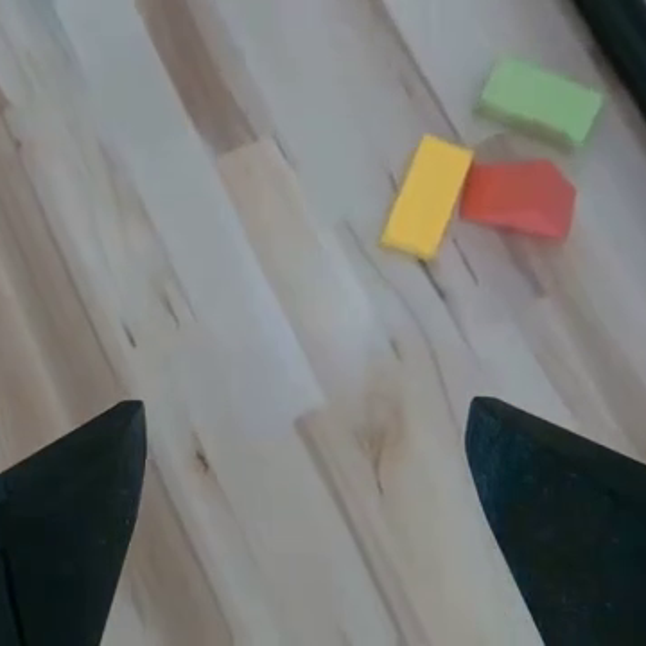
How far sideways must you move the gripper to be aligned with the red block at <517, 198>?
Right: 127 mm.

Left of the end effector or right of it, where's the green block at <541, 103>?
Right.

Figure out the distance from the fingertips to the yellow block at <429, 194>.
232 mm.

